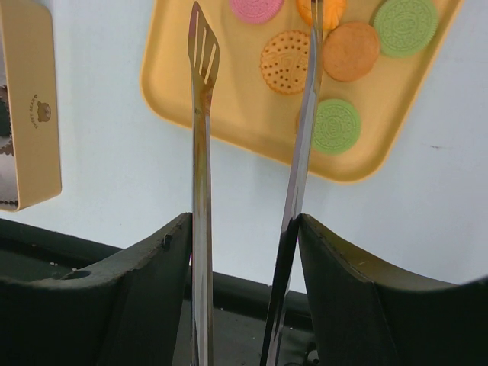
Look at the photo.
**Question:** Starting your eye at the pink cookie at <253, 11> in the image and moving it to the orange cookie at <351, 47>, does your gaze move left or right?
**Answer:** right

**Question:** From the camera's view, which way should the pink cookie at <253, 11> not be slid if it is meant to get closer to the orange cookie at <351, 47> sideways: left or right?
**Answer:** left

